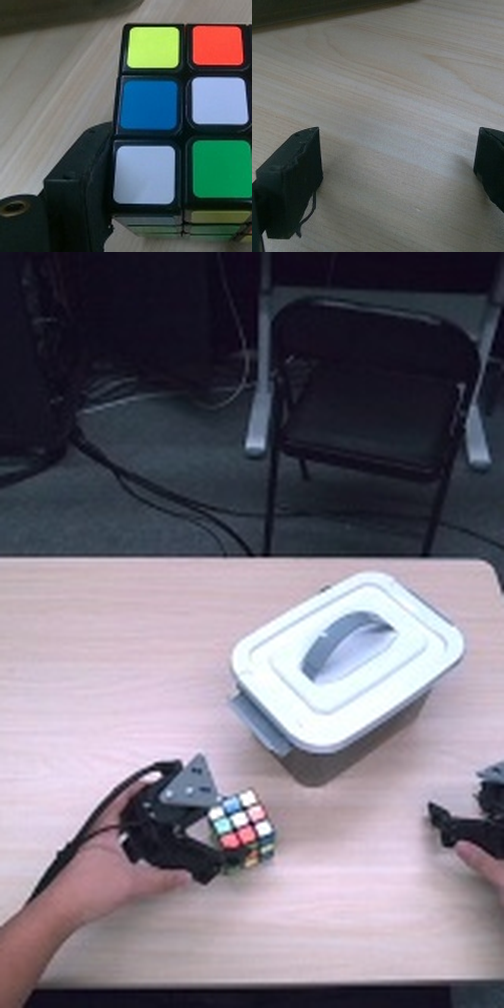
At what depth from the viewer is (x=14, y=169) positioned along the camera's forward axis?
0.508ft

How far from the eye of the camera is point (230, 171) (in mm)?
76

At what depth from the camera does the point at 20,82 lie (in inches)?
6.93

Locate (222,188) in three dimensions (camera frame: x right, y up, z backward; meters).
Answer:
(0.023, -0.015, -0.074)

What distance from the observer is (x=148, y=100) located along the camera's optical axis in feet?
0.29

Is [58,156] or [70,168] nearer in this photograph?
[70,168]

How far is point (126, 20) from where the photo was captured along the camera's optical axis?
0.19 metres

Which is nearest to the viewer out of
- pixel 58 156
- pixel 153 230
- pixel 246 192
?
pixel 246 192

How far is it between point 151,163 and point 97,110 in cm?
8.6

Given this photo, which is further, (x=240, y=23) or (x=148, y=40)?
(x=240, y=23)

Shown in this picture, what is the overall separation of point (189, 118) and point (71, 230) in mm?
38

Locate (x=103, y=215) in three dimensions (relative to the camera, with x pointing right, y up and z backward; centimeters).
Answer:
(-0.5, -2.2, -8.1)

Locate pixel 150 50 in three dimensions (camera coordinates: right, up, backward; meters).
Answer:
(0.007, 0.022, -0.095)

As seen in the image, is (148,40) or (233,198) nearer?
(233,198)

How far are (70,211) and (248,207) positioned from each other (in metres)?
0.04

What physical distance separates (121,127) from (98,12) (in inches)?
4.65

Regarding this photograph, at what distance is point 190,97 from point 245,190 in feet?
0.09

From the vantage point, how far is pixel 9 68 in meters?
0.18

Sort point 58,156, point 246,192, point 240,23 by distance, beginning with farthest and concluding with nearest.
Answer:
point 240,23
point 58,156
point 246,192

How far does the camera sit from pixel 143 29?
0.10 metres

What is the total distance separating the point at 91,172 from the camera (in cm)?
7.3

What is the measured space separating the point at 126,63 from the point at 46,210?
0.04 metres

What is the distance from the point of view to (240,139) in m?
0.08
